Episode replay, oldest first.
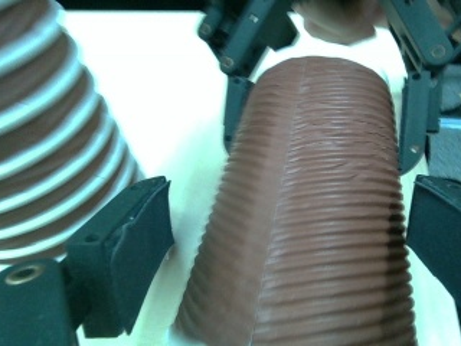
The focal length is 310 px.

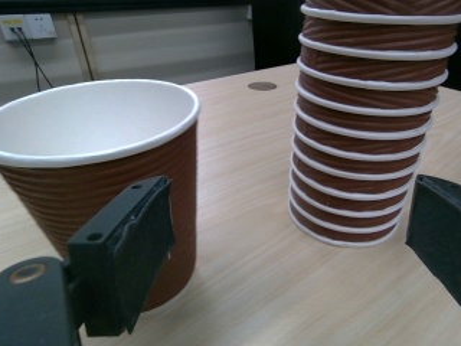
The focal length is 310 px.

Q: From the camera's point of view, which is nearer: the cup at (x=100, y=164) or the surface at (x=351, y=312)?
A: the cup at (x=100, y=164)
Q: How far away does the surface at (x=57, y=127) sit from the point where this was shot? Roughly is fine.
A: 18 centimetres
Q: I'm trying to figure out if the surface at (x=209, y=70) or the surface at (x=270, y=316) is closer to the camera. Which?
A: the surface at (x=270, y=316)
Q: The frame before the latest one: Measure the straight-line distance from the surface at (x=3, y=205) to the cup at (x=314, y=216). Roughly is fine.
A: 11 centimetres
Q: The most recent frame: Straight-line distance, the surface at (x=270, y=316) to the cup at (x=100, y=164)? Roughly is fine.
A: 12 centimetres
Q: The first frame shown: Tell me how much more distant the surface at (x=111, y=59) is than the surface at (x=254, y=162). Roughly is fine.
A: 32 centimetres
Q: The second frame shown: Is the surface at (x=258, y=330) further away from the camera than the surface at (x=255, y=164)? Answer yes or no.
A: no
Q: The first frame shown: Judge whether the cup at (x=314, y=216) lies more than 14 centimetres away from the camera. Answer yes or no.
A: no
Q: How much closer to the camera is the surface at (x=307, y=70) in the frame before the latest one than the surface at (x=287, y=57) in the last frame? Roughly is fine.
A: 112 centimetres
